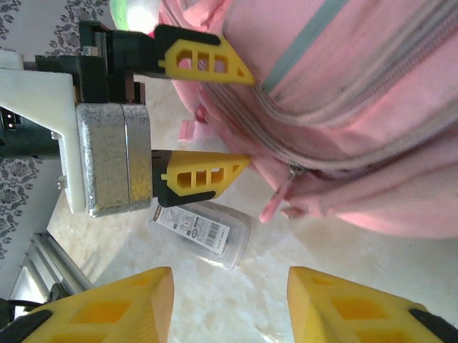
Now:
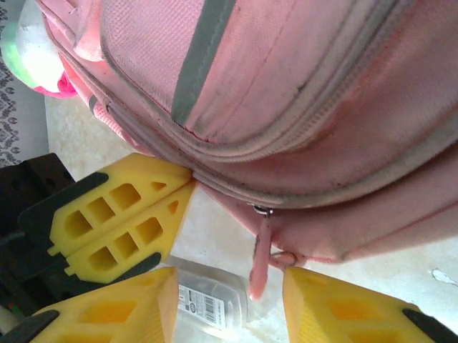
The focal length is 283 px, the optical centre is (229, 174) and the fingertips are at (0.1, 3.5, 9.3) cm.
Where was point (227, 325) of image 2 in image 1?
[224, 251]
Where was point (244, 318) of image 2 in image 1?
[240, 254]
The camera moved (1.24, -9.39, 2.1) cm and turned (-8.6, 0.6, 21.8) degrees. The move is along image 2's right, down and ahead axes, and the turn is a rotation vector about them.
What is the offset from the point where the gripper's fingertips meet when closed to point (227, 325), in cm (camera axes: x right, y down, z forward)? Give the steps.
Same point in image 1: (224, 251)
Lens distortion: small
With the camera's turn undone = (224, 251) rotated by (8.6, -0.6, -21.8) degrees = (242, 205)
Shift in y = 205 - 325 = -120 px
Pixels from centre = 205 - 174 = 31 px
Depth = (focal length * move down - pixels from centre * move ahead) / shift = (283 * (-9.39) - 31 * 2.1) / (-120) = (-2657.37 - 65.1) / (-120) = -2722.47 / (-120) = 22.7 cm
Right of the camera = (x - centre x) * depth / focal length = (227 - 229) * 22.7 / 283 = -0.2 cm
Down from the camera = (y - centre y) * depth / focal length = (325 - 174) * 22.7 / 283 = 12.1 cm
Offset = (right, down, depth) - fingertips = (-0.2, 12.1, 22.7) - (0.1, 3.5, 9.3) = (-0.3, 8.6, 13.4) cm
If I closed now, would that point be between the fingertips? no
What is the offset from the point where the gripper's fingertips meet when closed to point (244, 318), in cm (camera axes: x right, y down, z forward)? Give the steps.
Same point in image 1: (240, 254)
Lens distortion: small
With the camera's turn undone = (240, 254) rotated by (8.6, -0.6, -21.8) degrees = (257, 202)
Shift in y = 202 - 318 = -116 px
Pixels from centre = 202 - 174 = 28 px
Depth = (focal length * move down - pixels from centre * move ahead) / shift = (283 * (-9.39) - 28 * 2.1) / (-116) = (-2657.37 - 58.8) / (-116) = -2716.17 / (-116) = 23.4 cm
Right of the camera = (x - centre x) * depth / focal length = (244 - 229) * 23.4 / 283 = 1.2 cm
Down from the camera = (y - centre y) * depth / focal length = (318 - 174) * 23.4 / 283 = 11.9 cm
Offset = (right, down, depth) - fingertips = (1.2, 11.9, 23.4) - (0.1, 3.5, 9.3) = (1.1, 8.4, 14.1) cm
If I closed now, would that point be between the fingertips? no
